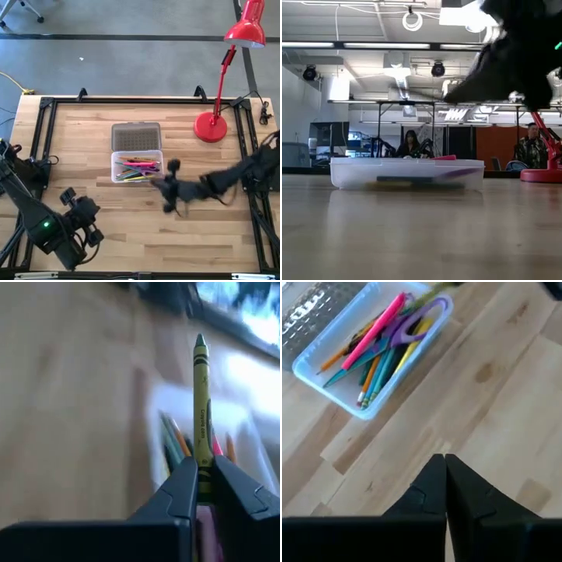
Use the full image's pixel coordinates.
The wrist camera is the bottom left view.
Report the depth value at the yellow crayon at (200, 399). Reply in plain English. Depth: 11.0 cm.
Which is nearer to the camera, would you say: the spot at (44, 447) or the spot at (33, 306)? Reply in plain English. The spot at (44, 447) is the nearer one.
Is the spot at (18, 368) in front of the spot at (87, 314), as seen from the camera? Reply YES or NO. YES
